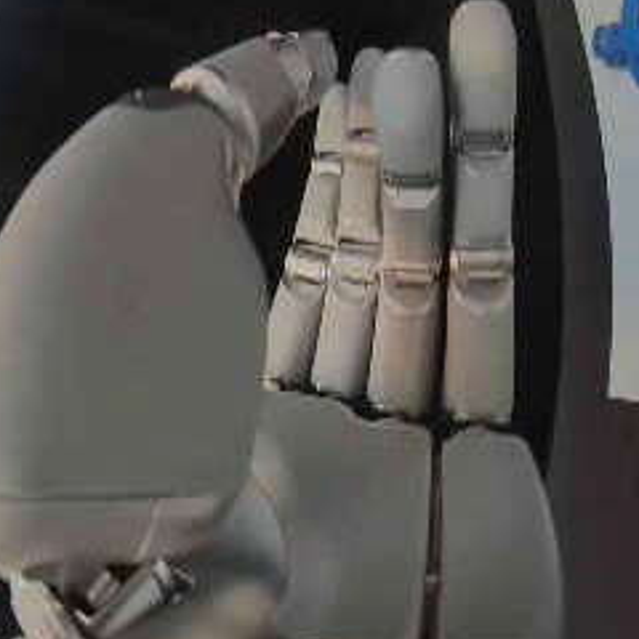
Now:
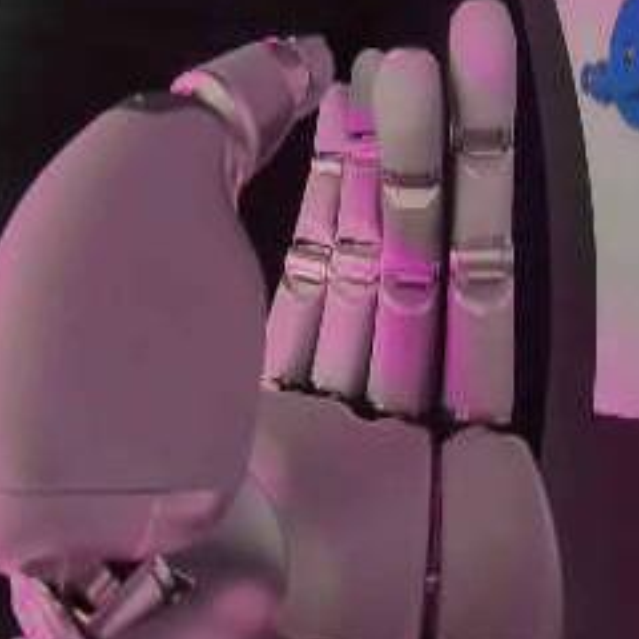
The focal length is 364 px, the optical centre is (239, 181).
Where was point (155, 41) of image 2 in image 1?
[156, 26]
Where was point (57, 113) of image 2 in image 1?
[59, 103]
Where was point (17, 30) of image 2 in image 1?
[18, 23]
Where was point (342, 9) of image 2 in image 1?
out of view
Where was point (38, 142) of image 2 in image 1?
[42, 133]
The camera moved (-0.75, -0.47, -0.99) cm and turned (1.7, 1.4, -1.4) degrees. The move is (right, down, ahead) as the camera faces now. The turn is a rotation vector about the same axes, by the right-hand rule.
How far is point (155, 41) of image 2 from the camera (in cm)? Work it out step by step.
In image 1: (156, 26)
Lens distortion: too large to triangulate
Estimated depth ≈ 78.3 cm
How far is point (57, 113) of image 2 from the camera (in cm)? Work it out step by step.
In image 1: (59, 103)
Lens distortion: too large to triangulate
Estimated depth ≈ 83.8 cm
